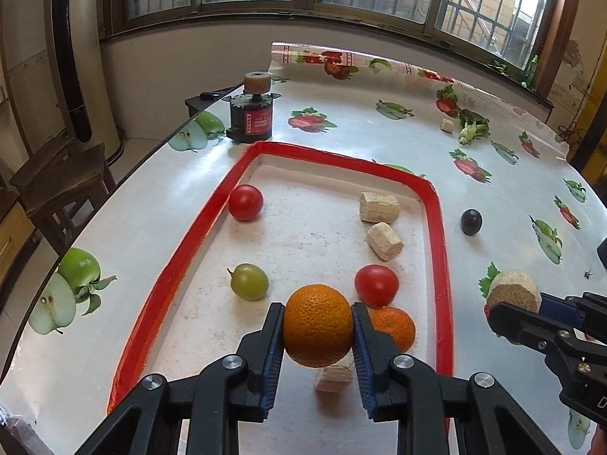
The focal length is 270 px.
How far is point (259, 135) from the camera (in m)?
0.333
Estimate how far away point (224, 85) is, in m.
1.291
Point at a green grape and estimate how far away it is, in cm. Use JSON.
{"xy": [249, 282], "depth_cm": 18.5}
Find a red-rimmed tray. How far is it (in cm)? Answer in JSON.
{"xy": [440, 234], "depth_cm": 23.4}
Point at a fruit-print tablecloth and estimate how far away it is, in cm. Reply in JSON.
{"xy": [373, 128], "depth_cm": 40.7}
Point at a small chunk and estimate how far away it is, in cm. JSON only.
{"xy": [447, 124], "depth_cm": 44.7}
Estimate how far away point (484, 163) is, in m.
0.404
